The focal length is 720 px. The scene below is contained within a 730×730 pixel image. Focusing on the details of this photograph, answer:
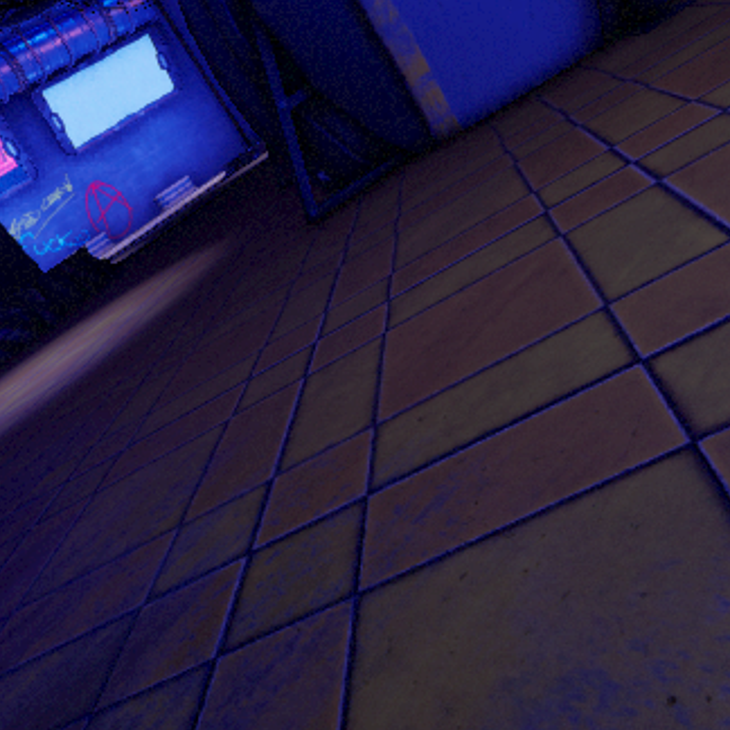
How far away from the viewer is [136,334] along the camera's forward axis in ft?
26.0

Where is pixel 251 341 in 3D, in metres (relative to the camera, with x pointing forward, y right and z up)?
(4.73, -0.70, 0.12)

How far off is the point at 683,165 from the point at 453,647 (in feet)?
7.90

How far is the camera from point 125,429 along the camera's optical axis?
466 centimetres

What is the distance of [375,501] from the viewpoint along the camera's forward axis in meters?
2.10

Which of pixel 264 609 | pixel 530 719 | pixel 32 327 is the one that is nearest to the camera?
pixel 530 719

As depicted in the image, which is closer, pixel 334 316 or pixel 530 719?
pixel 530 719

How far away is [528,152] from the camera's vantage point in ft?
15.8

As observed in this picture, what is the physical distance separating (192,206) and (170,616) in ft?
85.6

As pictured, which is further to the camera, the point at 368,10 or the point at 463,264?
the point at 368,10

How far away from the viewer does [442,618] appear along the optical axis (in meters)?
1.50

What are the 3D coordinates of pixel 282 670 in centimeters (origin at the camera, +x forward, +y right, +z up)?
(167, -20, -74)

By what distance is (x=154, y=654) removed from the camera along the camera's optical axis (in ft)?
6.82

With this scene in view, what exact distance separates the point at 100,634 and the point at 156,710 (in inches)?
26.2

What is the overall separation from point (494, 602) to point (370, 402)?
4.55 feet

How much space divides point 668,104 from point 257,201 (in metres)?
10.1

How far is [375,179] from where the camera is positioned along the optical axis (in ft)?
24.3

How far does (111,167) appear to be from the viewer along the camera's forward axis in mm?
40548

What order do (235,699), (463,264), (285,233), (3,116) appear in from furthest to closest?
(3,116) > (285,233) > (463,264) > (235,699)

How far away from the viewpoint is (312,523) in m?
2.21

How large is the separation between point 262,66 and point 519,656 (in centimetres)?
670

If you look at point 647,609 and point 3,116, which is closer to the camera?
point 647,609

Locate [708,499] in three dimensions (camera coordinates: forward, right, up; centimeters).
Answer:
(135, 68, -27)
